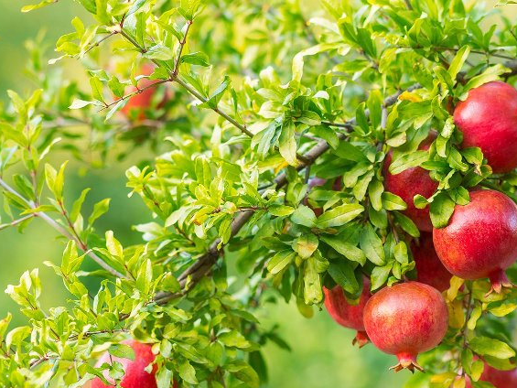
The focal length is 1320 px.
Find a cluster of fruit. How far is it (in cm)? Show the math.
Pixel: (454, 242)
Edge pixels: (400, 369), (510, 87)
Span in the image = √((510 − 400)² + (369 − 87)²) = 303 px
True span ≈ 26.5 cm
Distance from the camera = focal length × true span ÷ span in the image = 1320 × 26.5 ÷ 303 = 115.4 cm
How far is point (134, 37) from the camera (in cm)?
113.3
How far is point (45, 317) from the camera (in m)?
1.15
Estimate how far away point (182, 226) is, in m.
1.23
